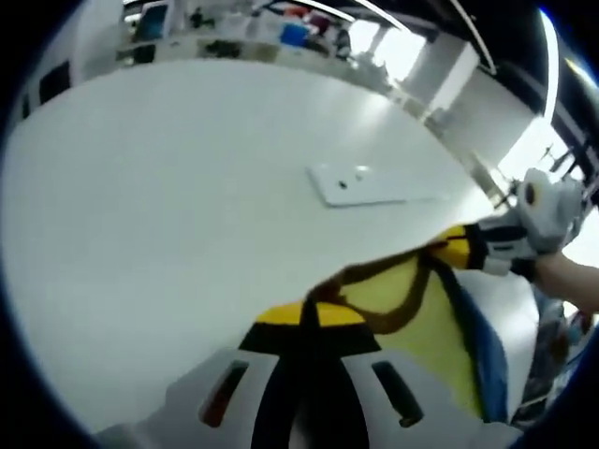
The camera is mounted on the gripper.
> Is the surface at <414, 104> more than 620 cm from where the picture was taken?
No.
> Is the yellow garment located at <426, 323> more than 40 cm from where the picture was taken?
No.
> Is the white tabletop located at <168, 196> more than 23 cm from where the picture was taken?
No.
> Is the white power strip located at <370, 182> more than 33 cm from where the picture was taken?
No.
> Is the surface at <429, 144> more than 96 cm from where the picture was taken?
No.
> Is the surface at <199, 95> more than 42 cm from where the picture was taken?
No.
